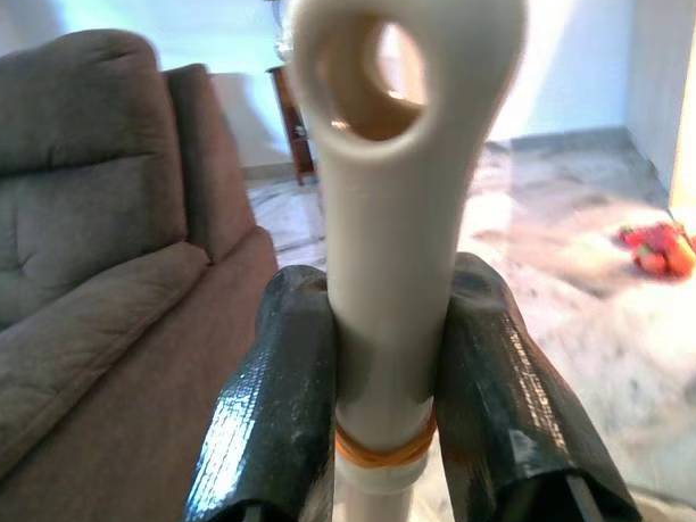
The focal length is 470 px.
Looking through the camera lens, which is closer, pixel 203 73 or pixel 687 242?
pixel 203 73

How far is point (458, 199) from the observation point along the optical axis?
0.214 ft

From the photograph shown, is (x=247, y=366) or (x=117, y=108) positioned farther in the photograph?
(x=117, y=108)

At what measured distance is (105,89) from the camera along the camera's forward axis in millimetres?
794

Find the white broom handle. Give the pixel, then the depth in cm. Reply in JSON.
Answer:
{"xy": [397, 193], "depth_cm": 6.2}

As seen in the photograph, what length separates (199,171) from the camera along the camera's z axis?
2.989 feet

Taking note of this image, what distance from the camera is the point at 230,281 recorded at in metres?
0.937

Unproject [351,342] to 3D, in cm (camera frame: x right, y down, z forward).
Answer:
(0.1, 1.4, 8.0)

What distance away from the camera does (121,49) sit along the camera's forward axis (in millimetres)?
809

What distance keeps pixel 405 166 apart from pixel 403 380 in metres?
0.040

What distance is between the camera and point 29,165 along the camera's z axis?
0.846 metres

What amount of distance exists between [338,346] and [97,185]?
2.876 ft

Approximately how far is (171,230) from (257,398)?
87.2 cm

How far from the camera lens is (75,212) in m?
0.831

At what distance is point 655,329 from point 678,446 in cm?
37.6

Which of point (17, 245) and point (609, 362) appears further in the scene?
point (609, 362)

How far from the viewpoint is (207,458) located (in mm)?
58

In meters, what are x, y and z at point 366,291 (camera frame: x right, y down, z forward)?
(0.003, 0.005, 0.072)
